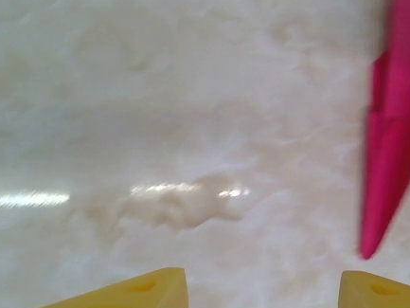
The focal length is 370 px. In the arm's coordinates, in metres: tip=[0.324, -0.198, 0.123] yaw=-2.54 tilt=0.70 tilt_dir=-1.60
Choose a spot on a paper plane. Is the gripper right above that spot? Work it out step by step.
Paper plane: at (409, 110)
Going straight down, the gripper lands at: (168, 235)
Gap right in the image ≈ 0.157 m
Gap up in the image ≈ 0.078 m
Image right, in the arm's axes = (cos(yaw), sin(yaw)) = (cos(-2.54), sin(-2.54)) = (-0.824, -0.566)
Image up, in the arm's axes = (-sin(yaw), cos(yaw)) = (0.566, -0.824)
Move = gap right × image right + gap up × image up = 0.157 × (-0.824, -0.566) + 0.078 × (0.566, -0.824) = (-0.085, -0.153) m
Goal = tip + move = (0.324, -0.198) + (-0.085, -0.153) = (0.239, -0.351) m
Distance to move = √((-0.085)² + (-0.153)²) = 0.175 m
Lined up (within 0.02 m)? 0.175 ≥ 0.02, so no
